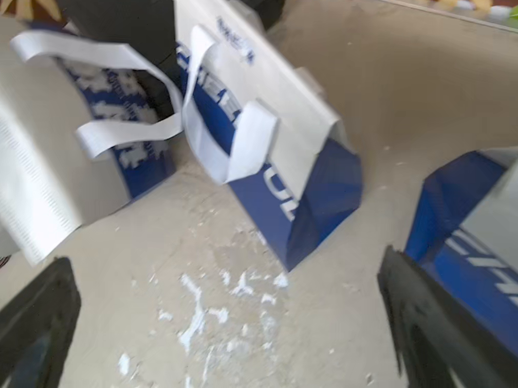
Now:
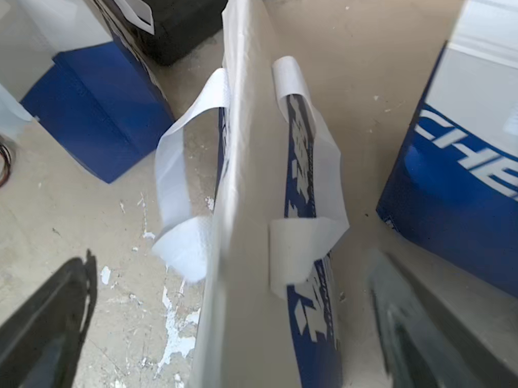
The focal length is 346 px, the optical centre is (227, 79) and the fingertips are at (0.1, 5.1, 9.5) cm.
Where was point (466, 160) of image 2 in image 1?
[504, 286]
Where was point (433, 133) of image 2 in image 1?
[466, 252]
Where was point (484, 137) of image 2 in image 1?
out of view
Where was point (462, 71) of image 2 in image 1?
[505, 223]
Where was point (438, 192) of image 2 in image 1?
[470, 303]
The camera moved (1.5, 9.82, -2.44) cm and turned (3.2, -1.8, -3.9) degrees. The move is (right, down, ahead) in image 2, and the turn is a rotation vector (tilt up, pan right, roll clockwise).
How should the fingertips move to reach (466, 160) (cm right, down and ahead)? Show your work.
Match in image 1: (504, 286)
Lens distortion: small
Without the rotation = (504, 286) rotated by (-3.2, 1.8, 3.9) degrees = (517, 339)
Disparity in y = 339 - 160 = 179 px
Pixels from centre = 339 - 79 = 260 px
Depth = (focal length * move down - pixels from centre * move ahead) / disparity = (346 * 9.82 - 260 * (-2.44)) / 179 = (3397.72 - (-634.4)) / 179 = 4032.12 / 179 = 22.5 cm
Right of the camera: about 15.6 cm
Down from the camera: about 4.9 cm
From the fingertips = (right, down, depth) - fingertips = (15.6, 4.9, 22.5) - (0.1, 5.1, 9.5) = (15.5, -0.2, 13.0) cm
Is that point where the fingertips would close? no
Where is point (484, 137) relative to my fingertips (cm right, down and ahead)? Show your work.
Match in image 1: out of view, so can't triangulate
Estimated depth: about 21.7 cm
Right of the camera: about 16.1 cm
Down from the camera: about 3.4 cm
From the fingertips = (right, down, depth) - fingertips = (16.1, 3.4, 21.7) - (0.1, 5.1, 9.5) = (16.0, -1.7, 12.2) cm
Is that point where the fingertips would close? no
